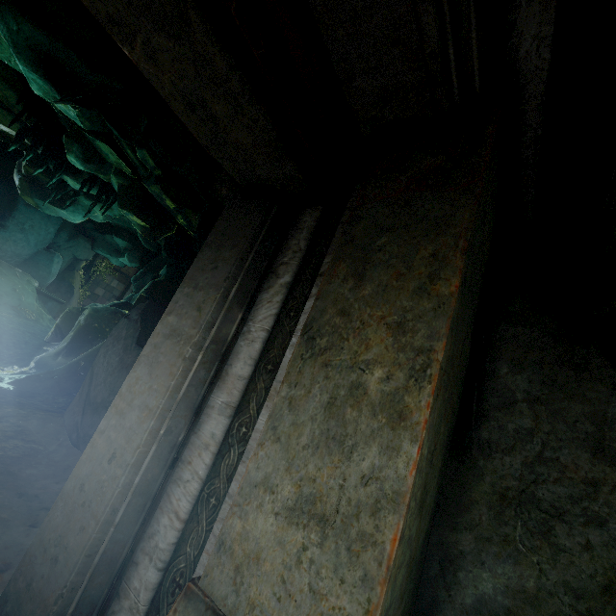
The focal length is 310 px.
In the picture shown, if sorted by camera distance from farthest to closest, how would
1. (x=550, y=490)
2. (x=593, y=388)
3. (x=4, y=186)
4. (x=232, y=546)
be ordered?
(x=4, y=186)
(x=593, y=388)
(x=550, y=490)
(x=232, y=546)

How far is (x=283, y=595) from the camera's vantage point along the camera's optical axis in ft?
3.13

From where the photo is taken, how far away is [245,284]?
2129 mm

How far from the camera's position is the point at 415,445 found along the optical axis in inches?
38.3

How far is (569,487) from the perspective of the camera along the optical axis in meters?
1.78

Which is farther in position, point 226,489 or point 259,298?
point 259,298

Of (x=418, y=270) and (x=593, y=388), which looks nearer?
(x=418, y=270)

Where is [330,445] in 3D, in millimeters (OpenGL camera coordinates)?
(80, -488, -1096)

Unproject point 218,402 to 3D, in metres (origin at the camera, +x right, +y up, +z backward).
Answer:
(-0.51, -0.54, -1.75)

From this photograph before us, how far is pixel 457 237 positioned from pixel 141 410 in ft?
6.28

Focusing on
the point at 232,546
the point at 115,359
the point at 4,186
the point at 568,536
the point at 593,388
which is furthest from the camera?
the point at 4,186

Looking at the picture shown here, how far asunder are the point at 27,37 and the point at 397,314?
12.1 meters

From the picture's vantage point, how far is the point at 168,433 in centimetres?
180

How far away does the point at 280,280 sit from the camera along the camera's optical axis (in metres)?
1.98

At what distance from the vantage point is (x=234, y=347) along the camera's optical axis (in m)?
1.90

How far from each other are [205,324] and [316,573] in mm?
1413

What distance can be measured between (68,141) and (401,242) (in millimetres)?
16946

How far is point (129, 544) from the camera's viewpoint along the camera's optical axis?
160 centimetres

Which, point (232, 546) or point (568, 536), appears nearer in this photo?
point (232, 546)

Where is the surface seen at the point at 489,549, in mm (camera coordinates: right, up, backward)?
(1002, -1332, -1701)

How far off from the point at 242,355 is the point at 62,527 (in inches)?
52.5

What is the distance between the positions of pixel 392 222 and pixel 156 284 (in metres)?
18.4

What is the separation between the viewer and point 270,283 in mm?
2012
